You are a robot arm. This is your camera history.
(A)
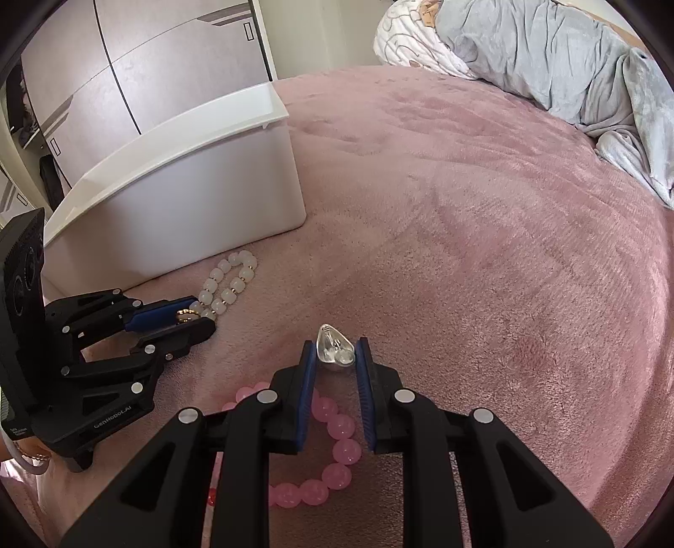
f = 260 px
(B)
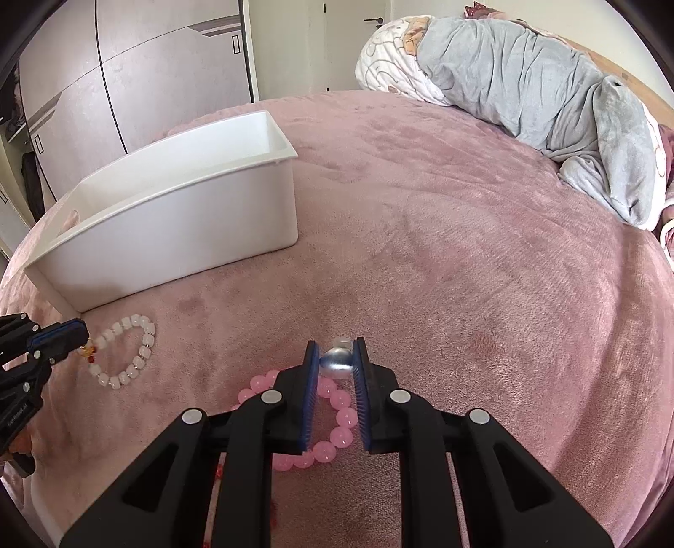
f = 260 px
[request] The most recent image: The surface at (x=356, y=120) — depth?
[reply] About 19.6 inches.
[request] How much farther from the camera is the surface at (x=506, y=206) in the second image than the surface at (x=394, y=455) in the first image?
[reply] 7.6 inches.
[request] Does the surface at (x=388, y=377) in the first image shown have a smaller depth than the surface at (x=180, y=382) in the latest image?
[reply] Yes.
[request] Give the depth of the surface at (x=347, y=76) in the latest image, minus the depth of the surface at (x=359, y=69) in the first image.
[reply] 48.4 inches.
